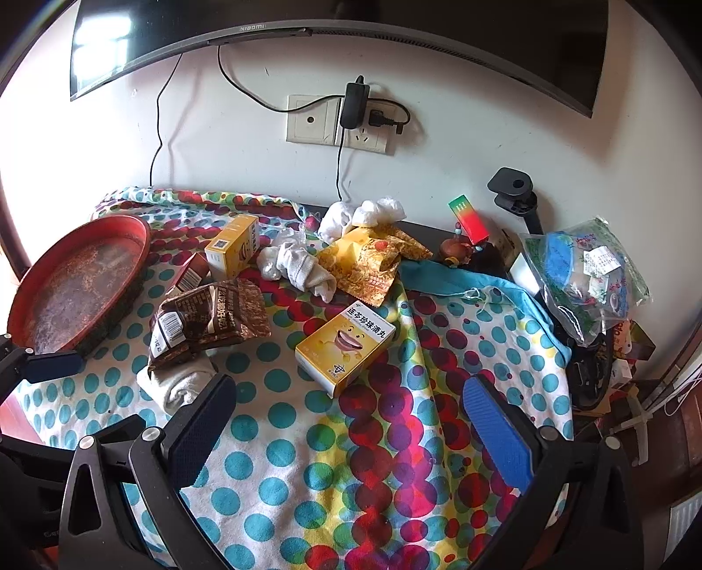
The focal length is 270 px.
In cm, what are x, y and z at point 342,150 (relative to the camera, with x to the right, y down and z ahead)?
(-1.2, -25.0, 40.6)

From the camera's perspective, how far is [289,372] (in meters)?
0.245

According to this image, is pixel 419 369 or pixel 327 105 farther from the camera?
pixel 327 105

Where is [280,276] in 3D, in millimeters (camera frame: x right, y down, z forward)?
(-83, -27, 315)

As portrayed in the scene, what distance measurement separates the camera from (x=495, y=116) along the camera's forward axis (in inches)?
12.55

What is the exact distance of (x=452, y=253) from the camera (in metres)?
0.373

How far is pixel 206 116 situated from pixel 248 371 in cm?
45.8

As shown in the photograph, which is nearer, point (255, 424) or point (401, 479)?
point (401, 479)

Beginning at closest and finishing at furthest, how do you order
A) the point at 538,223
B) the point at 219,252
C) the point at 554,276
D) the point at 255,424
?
the point at 255,424 → the point at 219,252 → the point at 554,276 → the point at 538,223

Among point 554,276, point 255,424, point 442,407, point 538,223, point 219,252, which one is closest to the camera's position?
point 255,424

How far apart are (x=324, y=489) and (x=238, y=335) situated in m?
0.146

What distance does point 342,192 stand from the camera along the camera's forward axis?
46.3 centimetres

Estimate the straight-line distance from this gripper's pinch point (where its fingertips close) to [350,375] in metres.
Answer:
0.100

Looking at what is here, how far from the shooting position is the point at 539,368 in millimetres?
275

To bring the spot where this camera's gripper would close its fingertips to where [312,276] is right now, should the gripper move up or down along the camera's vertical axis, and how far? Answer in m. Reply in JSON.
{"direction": "up", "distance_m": 0.061}

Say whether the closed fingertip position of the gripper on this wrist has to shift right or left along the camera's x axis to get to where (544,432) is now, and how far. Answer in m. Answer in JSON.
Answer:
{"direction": "right", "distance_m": 0.059}

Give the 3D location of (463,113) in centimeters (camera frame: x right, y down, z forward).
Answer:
(18.3, -29.6, 33.0)

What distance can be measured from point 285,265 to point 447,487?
0.898ft

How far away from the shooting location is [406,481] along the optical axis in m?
0.179

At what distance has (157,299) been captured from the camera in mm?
279

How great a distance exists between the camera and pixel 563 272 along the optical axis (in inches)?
13.20

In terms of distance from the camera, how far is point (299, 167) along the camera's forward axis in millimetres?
435

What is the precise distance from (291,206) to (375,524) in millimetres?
449

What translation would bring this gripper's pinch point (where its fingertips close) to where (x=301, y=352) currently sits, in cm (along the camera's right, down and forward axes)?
(-4.4, 1.1, 10.1)

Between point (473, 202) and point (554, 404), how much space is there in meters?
0.367

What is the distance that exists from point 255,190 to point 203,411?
485mm

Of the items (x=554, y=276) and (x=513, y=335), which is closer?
(x=513, y=335)
